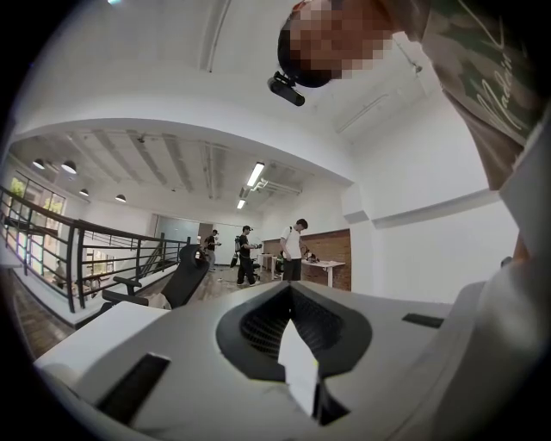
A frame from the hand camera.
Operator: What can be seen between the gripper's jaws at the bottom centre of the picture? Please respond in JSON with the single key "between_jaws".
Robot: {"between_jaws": "a white, pointed shape"}
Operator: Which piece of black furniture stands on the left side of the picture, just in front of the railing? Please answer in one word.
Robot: Chair
Operator: Which has the lower depth value, the brick wall at x=334, y=248 or the black chair at x=183, y=279?
Robot: the black chair
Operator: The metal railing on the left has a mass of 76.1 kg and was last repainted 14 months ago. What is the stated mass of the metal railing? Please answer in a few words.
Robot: 76.1 kg
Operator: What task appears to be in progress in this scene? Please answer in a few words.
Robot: Unclear; possibly recording gripper demonstrations
